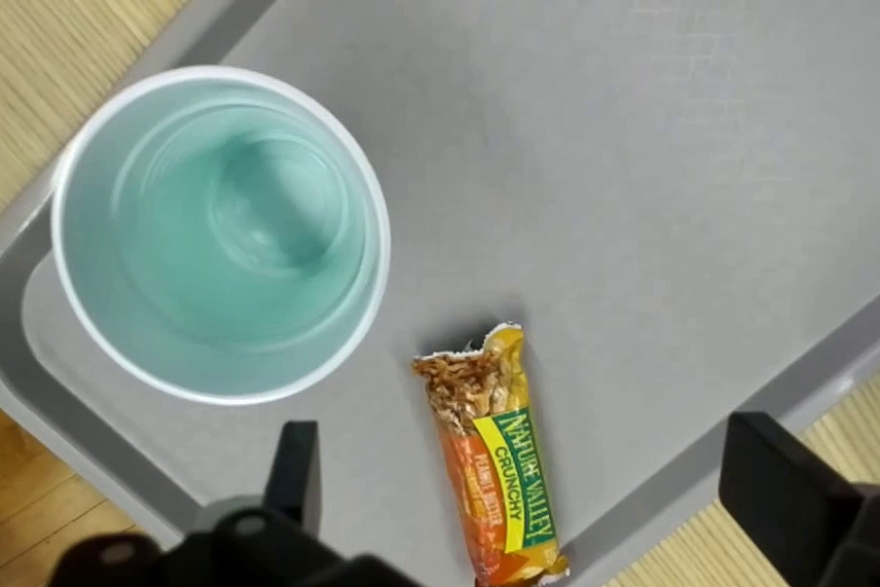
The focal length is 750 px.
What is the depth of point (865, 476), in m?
0.359
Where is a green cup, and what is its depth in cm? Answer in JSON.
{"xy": [220, 236], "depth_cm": 32.0}
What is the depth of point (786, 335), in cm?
33.6
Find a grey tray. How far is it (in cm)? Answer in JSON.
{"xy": [642, 205], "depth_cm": 31.9}
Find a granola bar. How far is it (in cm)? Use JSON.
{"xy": [489, 483], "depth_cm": 32.6}
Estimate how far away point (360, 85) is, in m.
0.305
